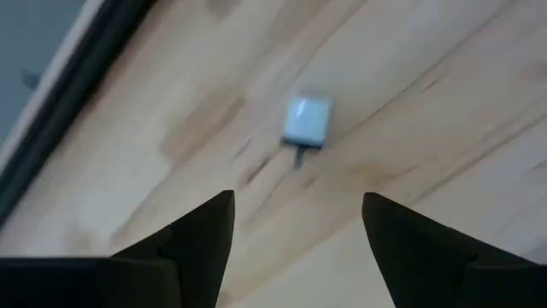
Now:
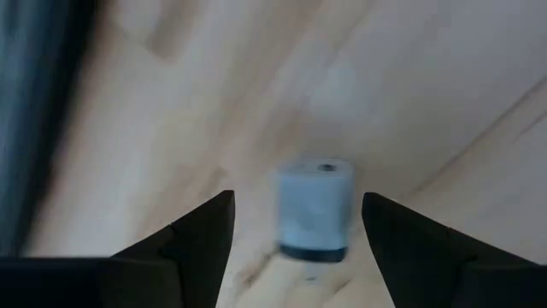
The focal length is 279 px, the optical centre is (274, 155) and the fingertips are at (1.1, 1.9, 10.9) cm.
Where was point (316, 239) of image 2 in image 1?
[308, 133]
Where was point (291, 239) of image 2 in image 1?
[291, 131]
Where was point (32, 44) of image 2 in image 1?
out of view
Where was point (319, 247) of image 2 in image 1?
[308, 140]
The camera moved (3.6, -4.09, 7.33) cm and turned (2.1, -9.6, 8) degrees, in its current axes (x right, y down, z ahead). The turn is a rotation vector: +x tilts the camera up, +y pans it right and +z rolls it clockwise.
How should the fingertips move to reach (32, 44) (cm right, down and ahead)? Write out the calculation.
Same point in image 1: out of view, so can't triangulate
Depth ≈ 15.4 cm
Right of the camera ≈ -13.5 cm
Down from the camera ≈ -6.2 cm
From the fingertips = (right, down, depth) - fingertips = (-13.5, -6.2, 15.4) - (1.1, 1.9, 10.9) = (-14.6, -8.1, 4.5) cm
Between the fingers? no
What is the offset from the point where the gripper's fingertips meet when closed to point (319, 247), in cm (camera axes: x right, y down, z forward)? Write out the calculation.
Same point in image 1: (308, 140)
Lens distortion: small
Without the rotation = (308, 140) rotated by (-2.1, 9.6, -8) degrees = (355, 142)
Shift in y = 142 - 247 = -105 px
Pixels from centre = 142 - 155 = -13 px
Depth = (focal length × move down - pixels from centre × move ahead) / shift = (279 × (-4.09) - (-13) × 7.33) / (-105) = (-1141.11 - (-95.29)) / (-105) = -1045.82 / (-105) = 10.0 cm
Right of the camera = (x - centre x) × depth / focal length = (319 - 274) × 10.0 / 279 = 1.6 cm
Down from the camera = (y - centre y) × depth / focal length = (247 - 155) × 10.0 / 279 = 3.3 cm
From the fingertips = (right, down, depth) - fingertips = (1.6, 3.3, 10.0) - (1.1, 1.9, 10.9) = (0.5, 1.4, -0.9) cm
Between the fingers? yes
